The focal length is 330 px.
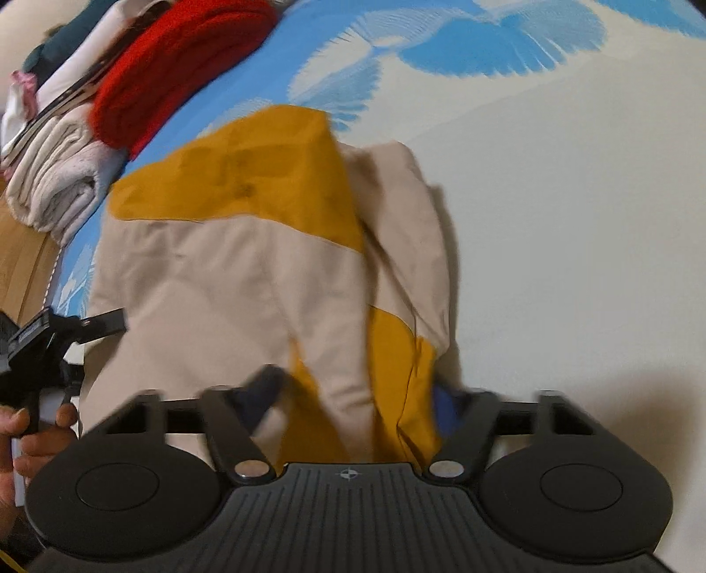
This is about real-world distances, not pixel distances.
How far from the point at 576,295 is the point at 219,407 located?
0.163 m

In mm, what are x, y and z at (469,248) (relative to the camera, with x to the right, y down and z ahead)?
(67, -27, 179)

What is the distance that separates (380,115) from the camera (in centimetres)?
26.3

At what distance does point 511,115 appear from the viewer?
0.195 m

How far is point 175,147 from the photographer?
555 mm

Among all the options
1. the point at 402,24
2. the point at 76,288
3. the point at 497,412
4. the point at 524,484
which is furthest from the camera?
the point at 76,288

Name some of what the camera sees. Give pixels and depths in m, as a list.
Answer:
- bed (574, 221): 0.151 m

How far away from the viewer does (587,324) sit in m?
0.131

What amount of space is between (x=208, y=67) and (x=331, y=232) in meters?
0.781

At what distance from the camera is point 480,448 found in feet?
0.205

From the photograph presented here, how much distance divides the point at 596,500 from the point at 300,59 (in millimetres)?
578

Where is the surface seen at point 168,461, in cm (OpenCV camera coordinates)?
(-3.7, 3.4, 5.3)

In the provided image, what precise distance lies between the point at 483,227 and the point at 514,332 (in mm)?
65

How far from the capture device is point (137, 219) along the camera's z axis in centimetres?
18.5

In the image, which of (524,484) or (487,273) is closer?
(524,484)

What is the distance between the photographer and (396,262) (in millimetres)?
154

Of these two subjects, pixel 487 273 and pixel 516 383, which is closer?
pixel 516 383

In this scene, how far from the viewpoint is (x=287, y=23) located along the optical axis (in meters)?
0.576
